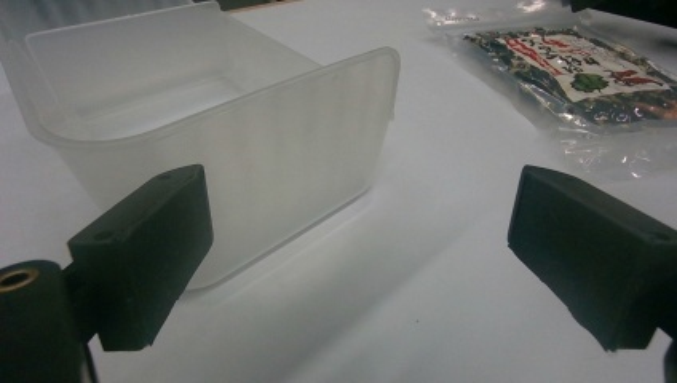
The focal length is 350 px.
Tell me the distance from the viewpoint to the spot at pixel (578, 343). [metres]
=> 0.149 m
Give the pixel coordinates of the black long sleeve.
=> I can't tell, because I don't see any black long sleeve.
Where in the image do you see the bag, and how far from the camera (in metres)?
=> (575, 75), 0.299 m
